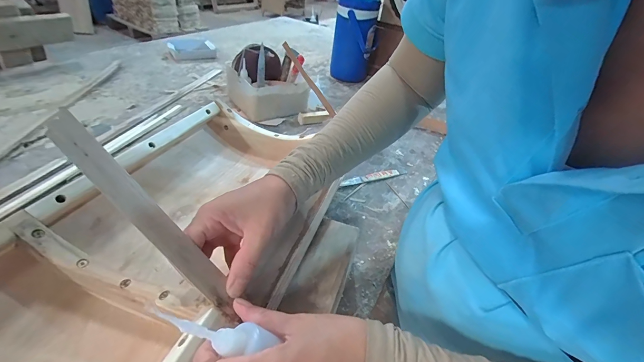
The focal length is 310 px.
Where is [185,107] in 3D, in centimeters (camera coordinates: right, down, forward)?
(-32.1, -17.4, 71.8)

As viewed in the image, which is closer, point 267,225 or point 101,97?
point 267,225

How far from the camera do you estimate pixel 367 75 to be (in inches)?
39.72

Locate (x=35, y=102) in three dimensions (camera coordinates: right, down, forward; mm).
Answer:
(-615, -168, 653)

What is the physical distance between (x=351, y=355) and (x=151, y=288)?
20.9cm

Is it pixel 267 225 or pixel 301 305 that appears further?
pixel 301 305

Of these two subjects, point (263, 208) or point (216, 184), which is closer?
point (263, 208)

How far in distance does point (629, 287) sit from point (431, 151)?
0.57 metres

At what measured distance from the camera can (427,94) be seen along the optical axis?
0.37 meters

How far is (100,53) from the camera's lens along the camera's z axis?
920 millimetres

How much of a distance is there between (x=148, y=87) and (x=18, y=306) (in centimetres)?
61.7

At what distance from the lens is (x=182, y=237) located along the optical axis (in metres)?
0.24

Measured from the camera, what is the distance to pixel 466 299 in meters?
0.28

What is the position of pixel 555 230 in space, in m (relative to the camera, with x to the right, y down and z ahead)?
(0.128, 0.027, 0.168)

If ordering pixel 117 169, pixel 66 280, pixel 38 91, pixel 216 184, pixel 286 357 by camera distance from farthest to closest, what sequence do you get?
pixel 38 91 → pixel 216 184 → pixel 66 280 → pixel 117 169 → pixel 286 357

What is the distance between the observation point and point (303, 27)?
58.31 inches

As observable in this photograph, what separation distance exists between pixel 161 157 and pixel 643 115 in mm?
526

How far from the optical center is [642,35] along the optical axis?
143 millimetres

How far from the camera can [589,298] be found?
15.5cm

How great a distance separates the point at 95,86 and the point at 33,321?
2.084ft

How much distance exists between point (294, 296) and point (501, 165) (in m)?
0.22

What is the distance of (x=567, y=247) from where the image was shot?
0.533 feet

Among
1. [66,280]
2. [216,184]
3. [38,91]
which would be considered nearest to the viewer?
[66,280]
